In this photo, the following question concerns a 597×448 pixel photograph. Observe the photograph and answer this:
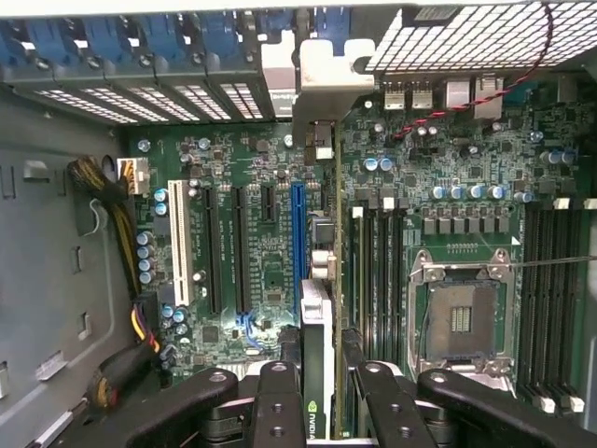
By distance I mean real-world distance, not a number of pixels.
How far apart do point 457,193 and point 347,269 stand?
0.299ft

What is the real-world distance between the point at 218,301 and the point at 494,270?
0.196 metres

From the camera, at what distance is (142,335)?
0.748 ft

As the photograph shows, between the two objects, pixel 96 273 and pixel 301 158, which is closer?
pixel 96 273

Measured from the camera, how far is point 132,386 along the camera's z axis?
21.9cm

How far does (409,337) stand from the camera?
26.7 cm

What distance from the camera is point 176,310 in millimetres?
264

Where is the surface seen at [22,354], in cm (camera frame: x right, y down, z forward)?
(-12.2, 5.6, 16.2)

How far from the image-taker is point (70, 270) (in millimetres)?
198

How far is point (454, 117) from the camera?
24.7cm

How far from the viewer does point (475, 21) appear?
14.3 centimetres

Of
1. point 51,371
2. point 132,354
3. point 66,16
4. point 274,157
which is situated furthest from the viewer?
point 274,157

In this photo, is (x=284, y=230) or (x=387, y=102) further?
(x=284, y=230)

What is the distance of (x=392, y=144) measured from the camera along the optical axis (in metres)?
0.252

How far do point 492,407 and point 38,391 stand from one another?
7.53 inches

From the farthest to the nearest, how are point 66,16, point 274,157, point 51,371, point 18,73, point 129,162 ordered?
point 274,157
point 129,162
point 51,371
point 18,73
point 66,16

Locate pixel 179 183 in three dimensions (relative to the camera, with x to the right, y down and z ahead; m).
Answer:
(-0.078, -0.030, 0.243)

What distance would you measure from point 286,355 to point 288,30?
0.395 feet

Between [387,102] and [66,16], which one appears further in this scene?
[387,102]

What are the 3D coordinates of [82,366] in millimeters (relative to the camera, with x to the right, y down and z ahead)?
(-121, 78, 205)

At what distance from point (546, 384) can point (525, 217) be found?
0.124 meters

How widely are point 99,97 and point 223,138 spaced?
0.092 m

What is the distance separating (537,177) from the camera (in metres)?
0.255
